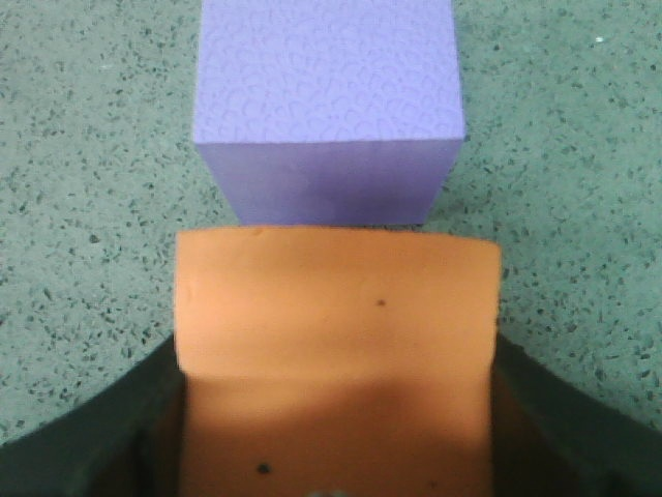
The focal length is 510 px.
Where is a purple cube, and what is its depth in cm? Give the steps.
Pixel: (329, 123)
Opposite edges: (194, 112), (461, 112)
Apparent span = 461 − 194 = 267 px
Physical span ≈ 5.9 cm
Distance from the camera = focal length × physical span ÷ apparent span = 510 × 5.9 ÷ 267 = 11.3 cm
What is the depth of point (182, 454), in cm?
8.5
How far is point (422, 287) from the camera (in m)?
0.084
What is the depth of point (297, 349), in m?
0.082
